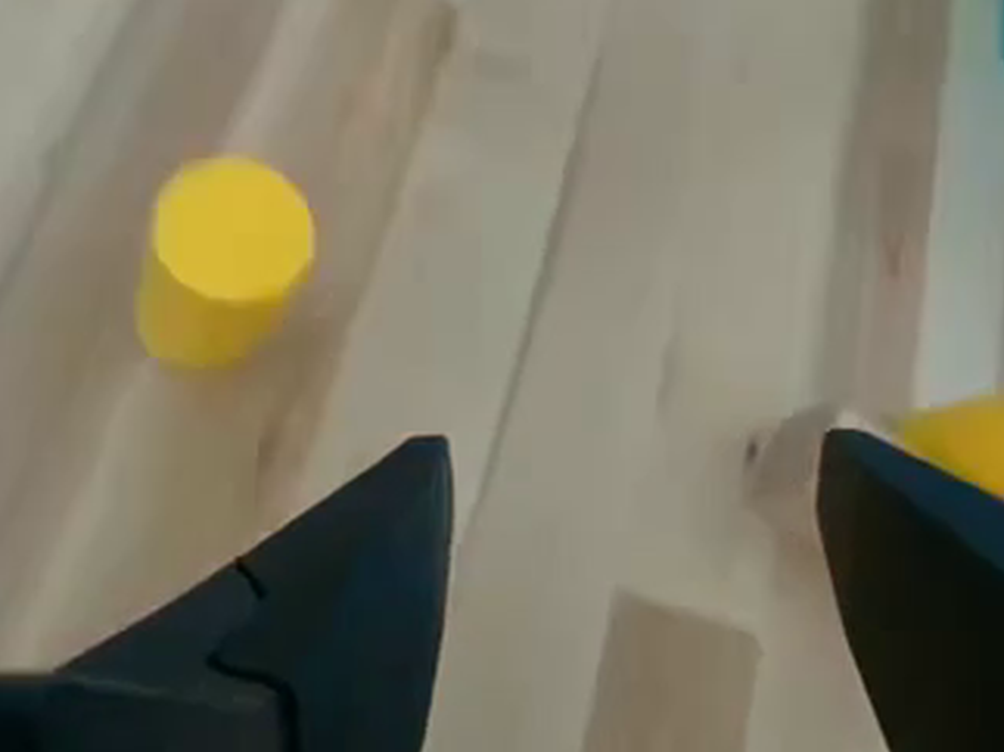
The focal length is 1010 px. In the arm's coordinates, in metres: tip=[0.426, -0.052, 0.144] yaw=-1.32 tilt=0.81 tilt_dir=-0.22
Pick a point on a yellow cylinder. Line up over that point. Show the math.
Yellow cylinder: at (231, 253)
Going straight down, the gripper lands at: (320, 585)
Gap right in the image ≈ -0.036 m
Gap up in the image ≈ 0.054 m
Image right, in the arm's axes = (cos(yaw), sin(yaw)) = (cos(-1.32), sin(-1.32)) = (0.248, -0.969)
Image up, in the arm's axes = (-sin(yaw), cos(yaw)) = (0.969, 0.248)
Move = gap right × image right + gap up × image up = -0.036 × (0.248, -0.969) + 0.054 × (0.969, 0.248) = (0.043, 0.048) m
New position = tip + move = (0.426, -0.052) + (0.043, 0.048) = (0.469, -0.004) m
Distance to move = √(0.043² + 0.048²) = 0.064 m
Already lined up (within 0.02 m)? 0.064 ≥ 0.02, so no
